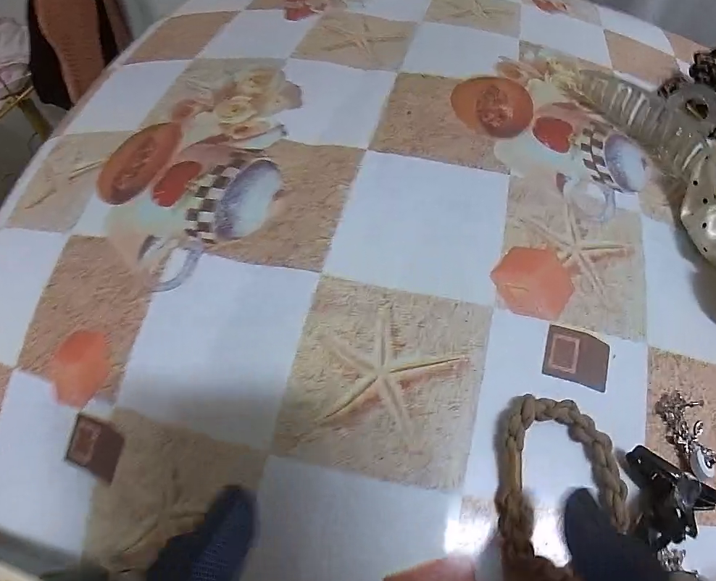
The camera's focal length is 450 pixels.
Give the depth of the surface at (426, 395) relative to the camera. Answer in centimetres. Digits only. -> 14.1
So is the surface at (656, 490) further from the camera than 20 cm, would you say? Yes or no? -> No.
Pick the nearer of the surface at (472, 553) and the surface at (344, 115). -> surface at (472, 553)
